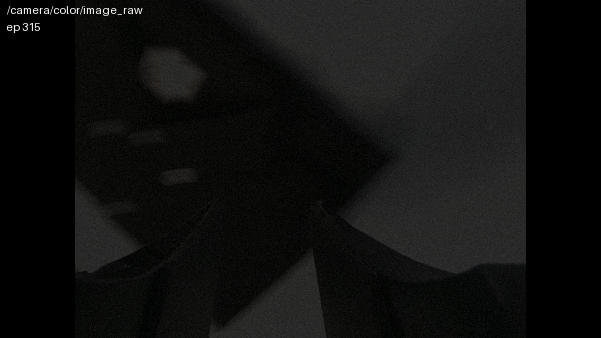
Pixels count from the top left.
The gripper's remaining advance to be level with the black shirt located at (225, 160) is 7.7 centimetres.
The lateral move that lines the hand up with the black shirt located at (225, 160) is 3.1 centimetres to the left.
